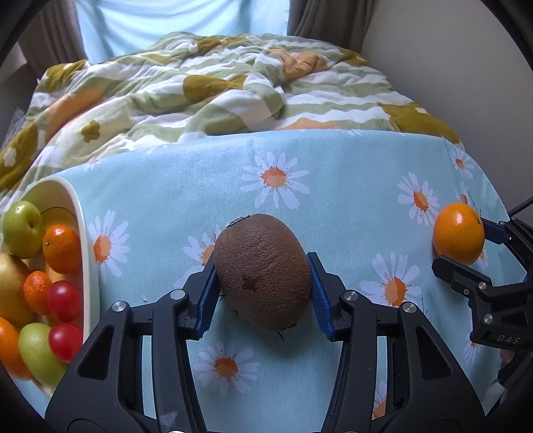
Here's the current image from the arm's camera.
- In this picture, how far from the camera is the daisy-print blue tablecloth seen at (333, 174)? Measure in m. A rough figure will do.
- 0.17 m
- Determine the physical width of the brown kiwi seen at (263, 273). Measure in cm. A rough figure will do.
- 5 cm
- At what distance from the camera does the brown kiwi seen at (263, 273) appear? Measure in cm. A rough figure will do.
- 9 cm
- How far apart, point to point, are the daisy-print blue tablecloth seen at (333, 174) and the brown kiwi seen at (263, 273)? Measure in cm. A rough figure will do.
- 11 cm
